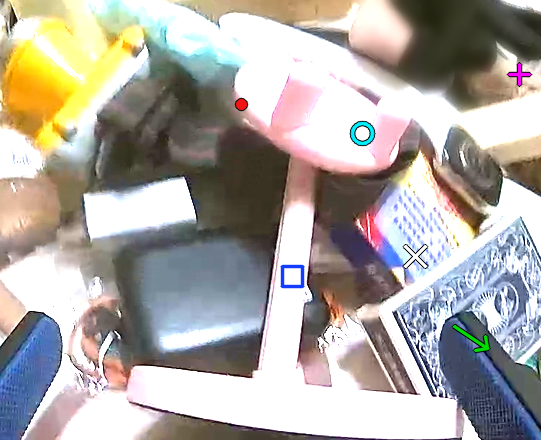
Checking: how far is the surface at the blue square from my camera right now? 15.8 centimeters
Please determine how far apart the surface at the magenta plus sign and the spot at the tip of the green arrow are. 24.3 centimeters
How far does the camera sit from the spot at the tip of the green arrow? 9.2 centimeters
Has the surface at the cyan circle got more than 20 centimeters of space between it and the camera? No
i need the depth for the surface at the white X 18.3 centimeters
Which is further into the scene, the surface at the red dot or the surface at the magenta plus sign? The surface at the magenta plus sign
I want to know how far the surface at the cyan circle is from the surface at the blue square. 5.9 centimeters
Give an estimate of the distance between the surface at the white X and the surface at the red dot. 9.6 centimeters
